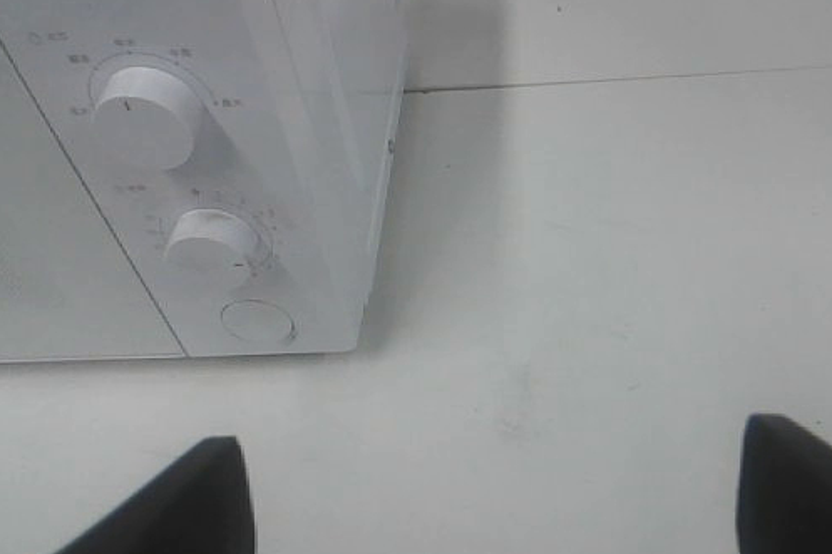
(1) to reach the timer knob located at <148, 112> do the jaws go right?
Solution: no
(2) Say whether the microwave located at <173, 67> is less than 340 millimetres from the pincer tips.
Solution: yes
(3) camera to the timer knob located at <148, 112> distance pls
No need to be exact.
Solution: 315 millimetres
